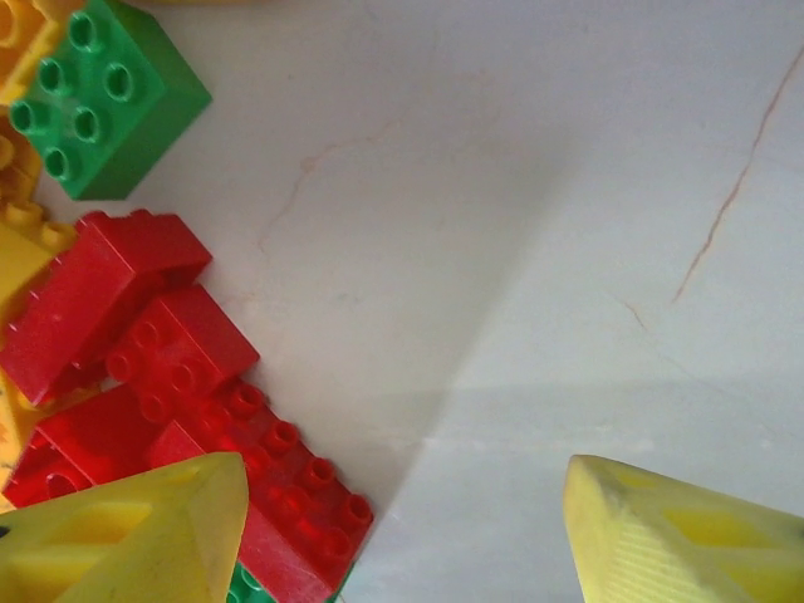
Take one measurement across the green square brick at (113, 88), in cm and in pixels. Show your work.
True size ~ 5.1 cm
Edge pixels: (44, 167), (163, 33)
Size in the image = sqrt((163 - 44)**2 + (167 - 33)**2) = 179 px
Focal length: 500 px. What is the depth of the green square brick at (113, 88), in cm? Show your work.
Distance = focal length * true size / size in the image = 500 * 5.1 / 179 = 14.2 cm
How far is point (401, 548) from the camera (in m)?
0.16
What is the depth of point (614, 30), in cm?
11.1
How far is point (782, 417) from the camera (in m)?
0.12
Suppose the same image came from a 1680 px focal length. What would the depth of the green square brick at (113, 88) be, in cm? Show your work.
Distance = focal length * true size / size in the image = 1680 * 5.1 / 179 = 47.9 cm
